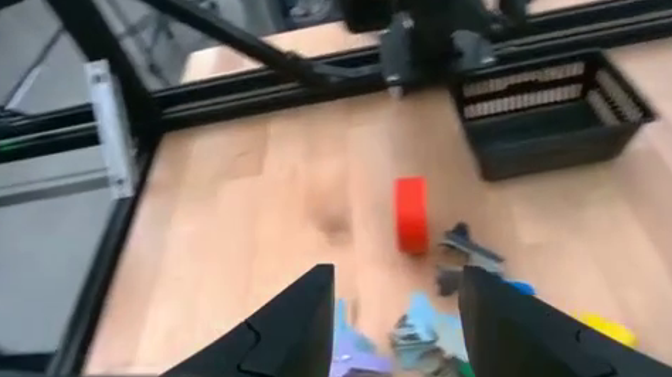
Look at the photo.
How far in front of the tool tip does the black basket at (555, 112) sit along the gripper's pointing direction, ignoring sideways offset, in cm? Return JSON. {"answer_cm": 38.0}
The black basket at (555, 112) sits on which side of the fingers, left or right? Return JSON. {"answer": "right"}
